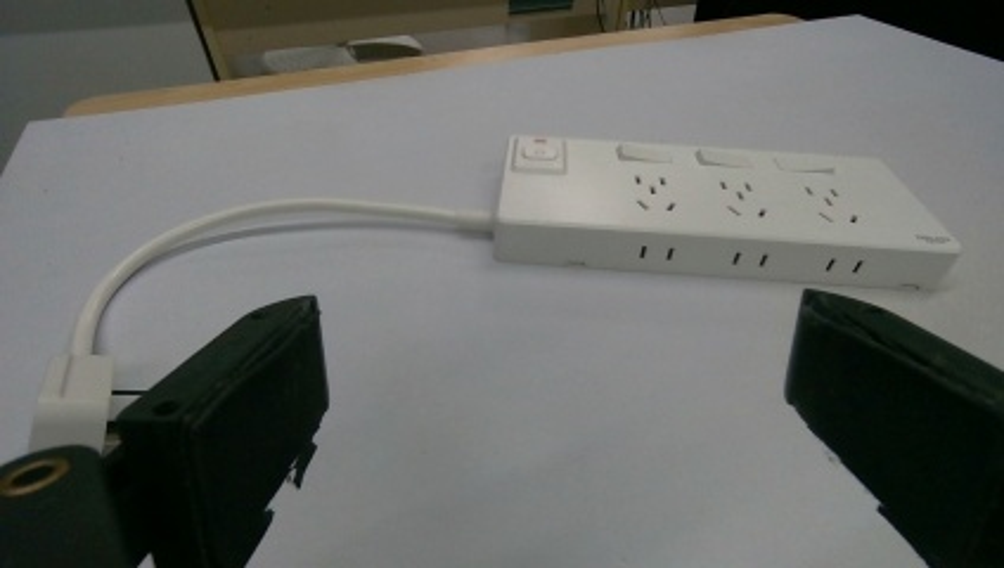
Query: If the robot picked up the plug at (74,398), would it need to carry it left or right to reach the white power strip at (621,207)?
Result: Right.
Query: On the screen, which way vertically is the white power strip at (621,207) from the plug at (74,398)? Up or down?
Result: Up.
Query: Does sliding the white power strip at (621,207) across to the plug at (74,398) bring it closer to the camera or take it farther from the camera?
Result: Closer.
